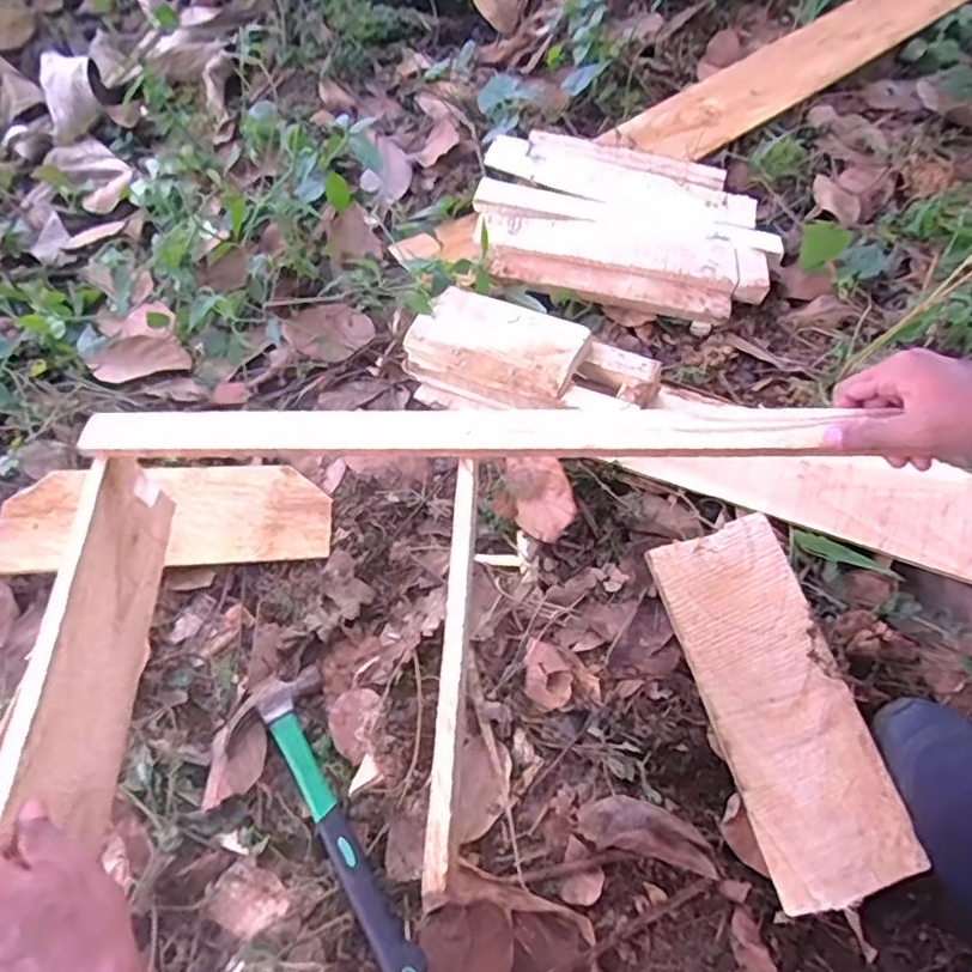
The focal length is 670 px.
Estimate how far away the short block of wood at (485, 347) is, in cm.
73.2
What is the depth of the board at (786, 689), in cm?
59.0
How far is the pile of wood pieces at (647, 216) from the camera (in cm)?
83.3
